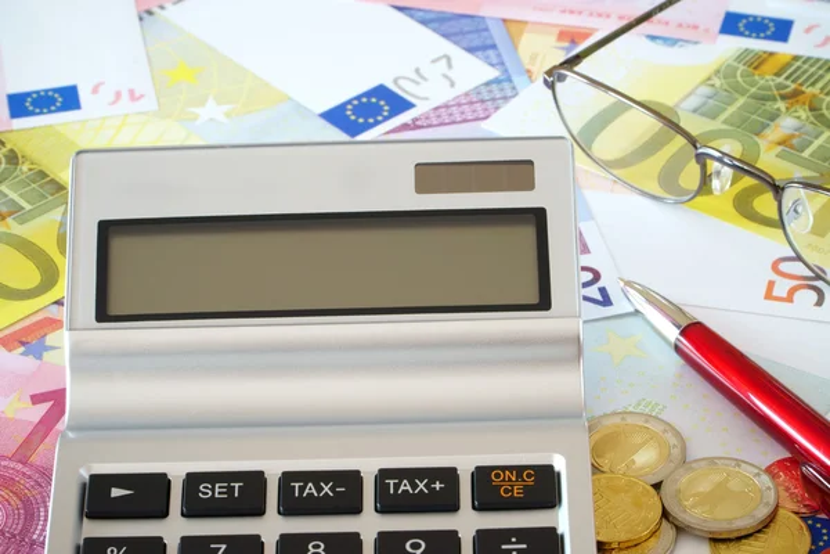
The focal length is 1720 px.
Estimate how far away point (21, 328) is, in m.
0.421
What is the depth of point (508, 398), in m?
0.350
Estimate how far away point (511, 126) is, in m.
0.481
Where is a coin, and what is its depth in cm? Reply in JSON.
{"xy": [720, 497], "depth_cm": 37.6}
